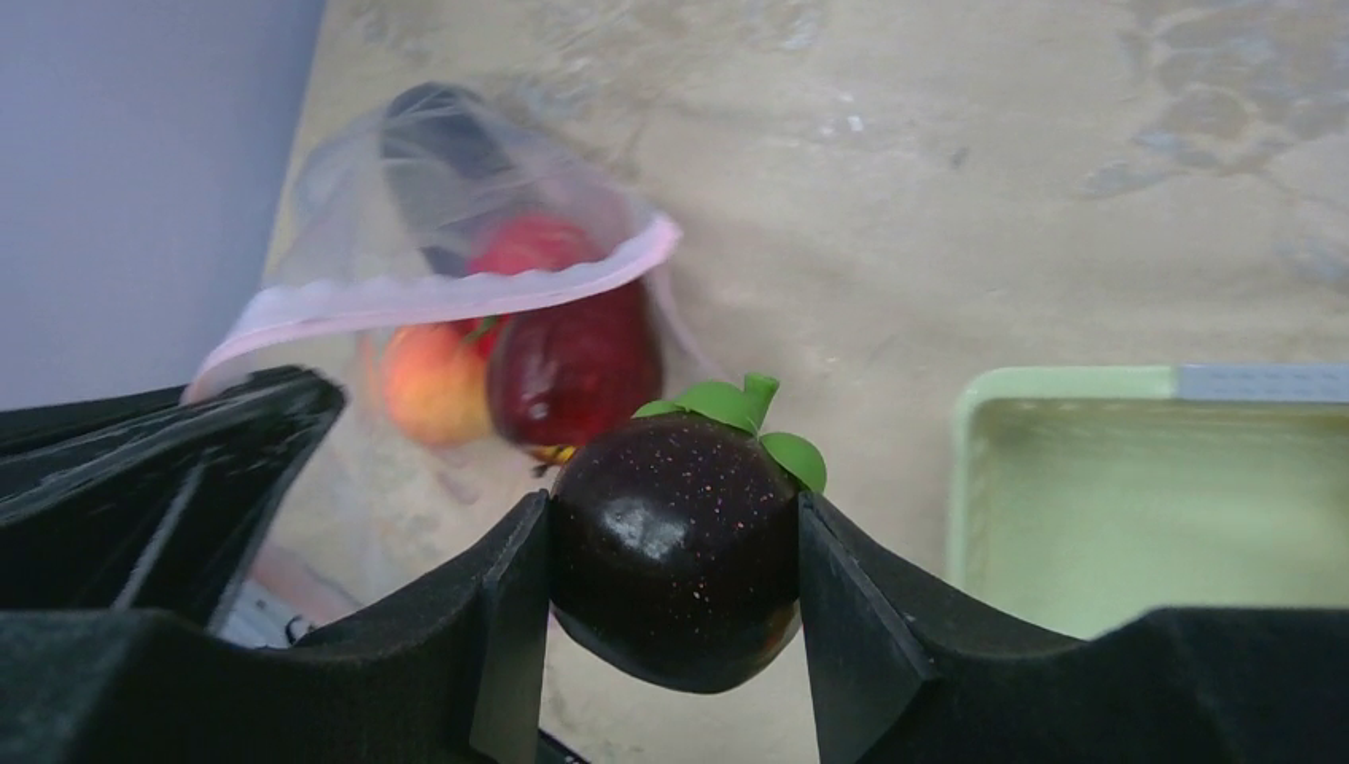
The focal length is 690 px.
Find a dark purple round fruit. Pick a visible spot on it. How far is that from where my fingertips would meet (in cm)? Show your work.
Where the fingertips would meet: at (678, 514), depth ≈ 14.8 cm
Dark purple round fruit: at (672, 516), depth ≈ 12.8 cm
Forward = object depth - fingertip depth = 12.8 - 14.8 = -2.0 cm
Right of the fingertips ≈ -0.1 cm
Down from the fingertips ≈ -0.3 cm
Distance = √(forward² + right² + down²) = √((-2.0)² + (-0.1)² + (-0.3)²) = 2.0 cm
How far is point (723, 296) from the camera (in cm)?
36.7
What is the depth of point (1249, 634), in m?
0.033
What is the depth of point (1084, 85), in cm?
29.6
